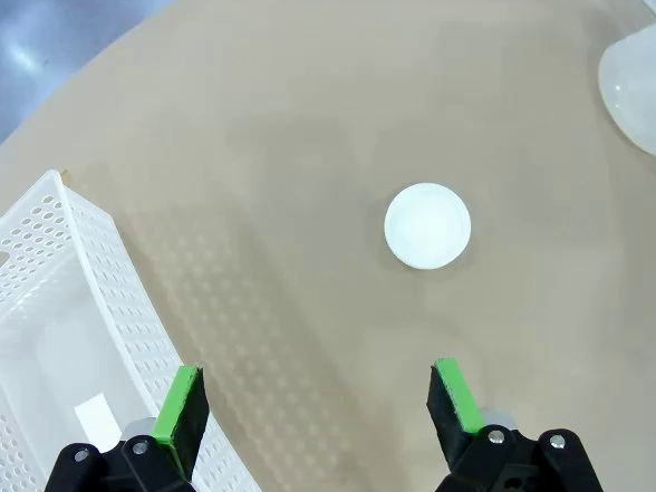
- The spot at pixel column 463, row 182 vs the spot at pixel column 80, row 202: is the first one nearer the camera?
Options: Yes | No
- No
- How far off is the spot at pixel column 13, row 300 from whoever took this picture?
Options: 130 mm | 529 mm | 262 mm
- 262 mm
- I'd like the distance from the camera to the spot at pixel column 609, row 353.
Options: 160 mm | 328 mm | 229 mm | 469 mm
- 229 mm
- Guess how far the spot at pixel column 266, row 319 is from the lens.
Options: 250 mm | 148 mm | 87 mm | 424 mm
- 250 mm
